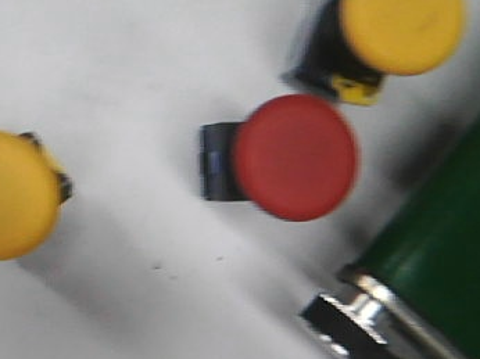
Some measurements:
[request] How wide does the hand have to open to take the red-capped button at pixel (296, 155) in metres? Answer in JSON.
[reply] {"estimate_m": 0.038}
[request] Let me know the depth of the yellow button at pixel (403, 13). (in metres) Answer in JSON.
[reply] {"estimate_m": 0.210}
